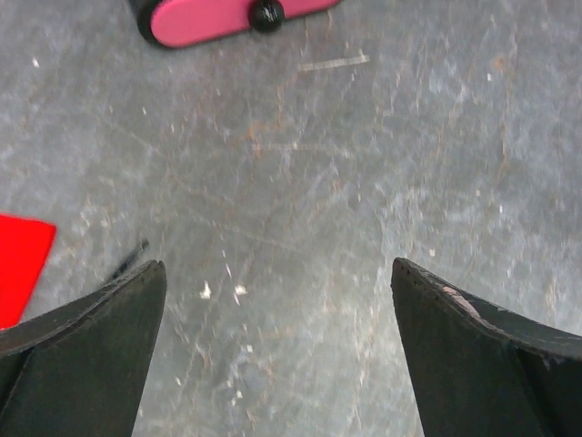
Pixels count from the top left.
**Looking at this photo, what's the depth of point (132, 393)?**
approx. 11.2 cm

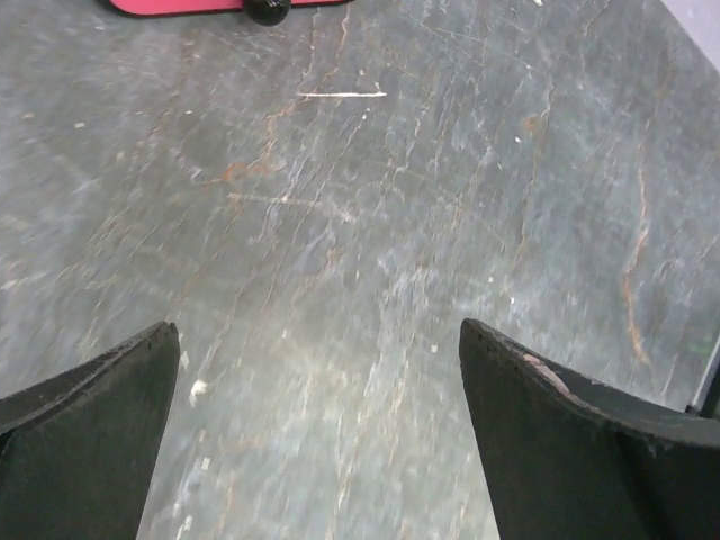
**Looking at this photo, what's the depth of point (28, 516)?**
approx. 6.9 cm

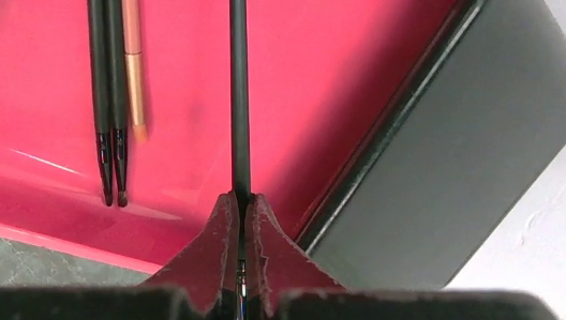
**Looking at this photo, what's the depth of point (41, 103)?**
approx. 16.7 cm

